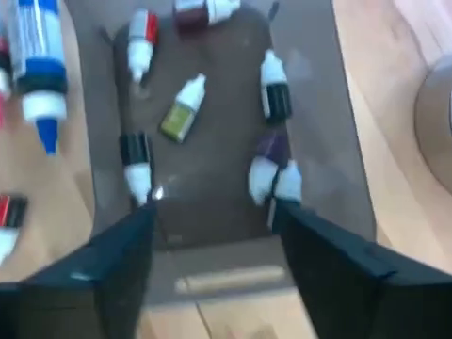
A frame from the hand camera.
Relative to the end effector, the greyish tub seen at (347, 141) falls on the right.
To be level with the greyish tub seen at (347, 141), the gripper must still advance 0.121 metres.
